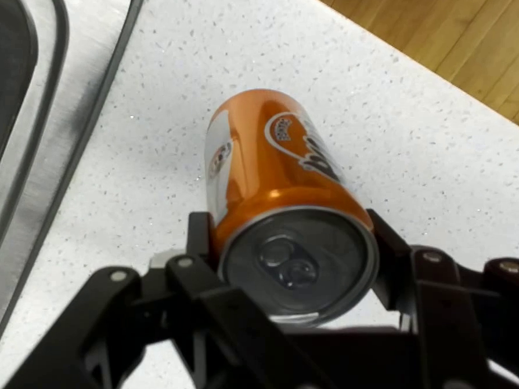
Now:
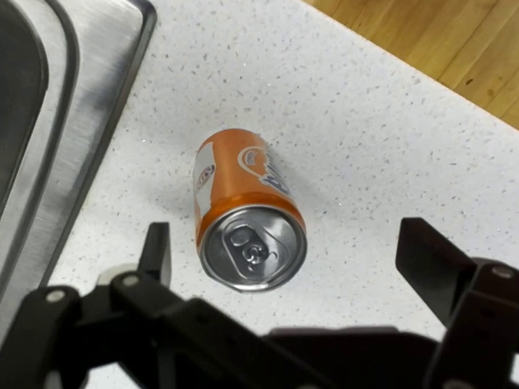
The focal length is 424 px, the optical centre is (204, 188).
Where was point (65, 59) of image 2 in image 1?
[55, 34]
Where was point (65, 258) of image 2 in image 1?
[51, 239]
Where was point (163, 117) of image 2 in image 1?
[150, 93]
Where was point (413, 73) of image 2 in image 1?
[391, 51]
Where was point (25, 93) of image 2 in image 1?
[14, 82]
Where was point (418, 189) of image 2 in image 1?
[400, 169]
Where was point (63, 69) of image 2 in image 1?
[52, 44]
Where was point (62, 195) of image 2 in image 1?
[50, 172]
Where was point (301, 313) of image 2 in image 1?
hidden
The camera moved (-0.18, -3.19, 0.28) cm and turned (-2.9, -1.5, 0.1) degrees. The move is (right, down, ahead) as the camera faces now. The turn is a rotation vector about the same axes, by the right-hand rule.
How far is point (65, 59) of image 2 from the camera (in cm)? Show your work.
Same point in image 1: (55, 34)
Lens distortion: small
Corrected for the turn = (55, 34) rotated by (2.9, 1.5, -0.1) degrees = (64, 11)
Shift in y = 11 - 59 = -48 px
Pixels from centre = 11 - 188 = -177 px
Depth = (focal length * move down - pixels from centre * move ahead) / shift = (424 * (-3.19) - (-177) * 0.28) / (-48) = (-1352.56 - (-49.56)) / (-48) = -1303 / (-48) = 27.1 cm
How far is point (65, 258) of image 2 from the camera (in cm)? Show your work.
Same point in image 1: (51, 239)
Lens distortion: small
Corrected for the turn = (51, 239) rotated by (2.9, 1.5, -0.1) degrees = (64, 217)
Shift in y = 217 - 258 = -41 px
Pixels from centre = 217 - 188 = 29 px
Depth = (focal length * move down - pixels from centre * move ahead) / shift = (424 * (-3.19) - 29 * 0.28) / (-41) = (-1352.56 - 8.12) / (-41) = -1360.68 / (-41) = 33.2 cm
